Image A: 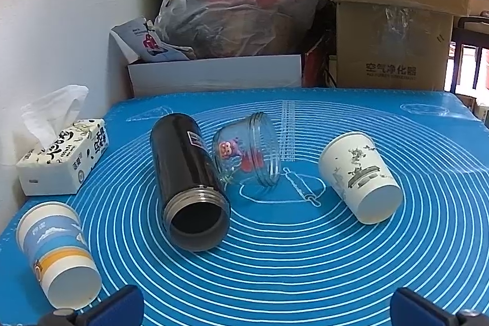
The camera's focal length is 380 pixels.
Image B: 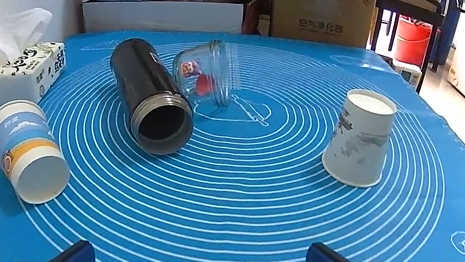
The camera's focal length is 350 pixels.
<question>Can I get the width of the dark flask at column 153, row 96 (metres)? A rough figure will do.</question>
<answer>0.06</answer>
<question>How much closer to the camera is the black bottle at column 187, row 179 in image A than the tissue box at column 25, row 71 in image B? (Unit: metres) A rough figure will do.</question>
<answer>0.06</answer>
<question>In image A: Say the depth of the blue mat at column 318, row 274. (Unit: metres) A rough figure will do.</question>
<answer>0.31</answer>
